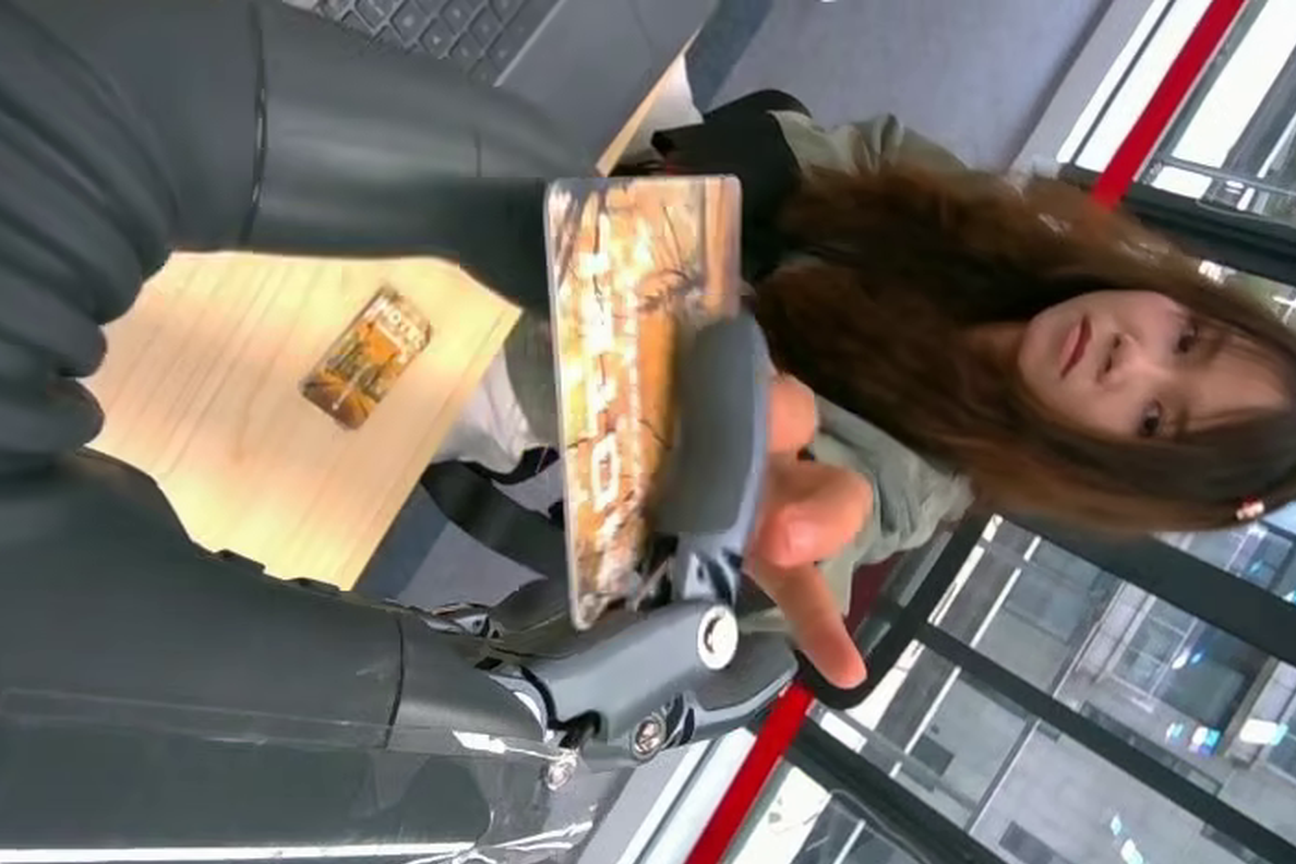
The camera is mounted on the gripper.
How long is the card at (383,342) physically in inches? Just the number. 3.7
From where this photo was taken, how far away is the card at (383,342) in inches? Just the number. 21.9
